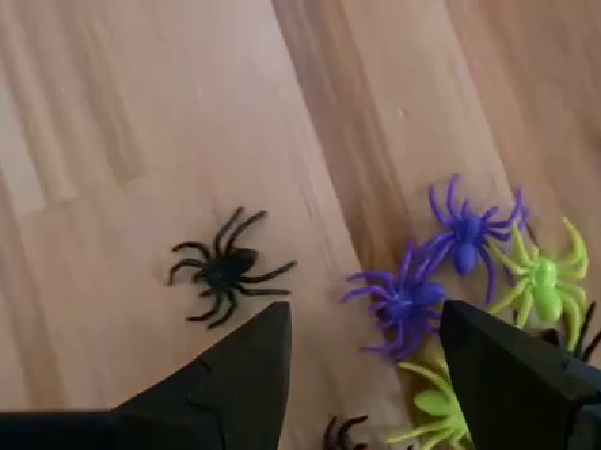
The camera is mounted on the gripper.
Q1. Scanning the photo from the right edge inward, does the black spider at (225, 266) show up earlier than the green spider at (543, 271)?
A1. no

Q2. If the green spider at (543, 271) and the black spider at (225, 266) swapped places, would the green spider at (543, 271) end up farther left in the picture?
A2. yes

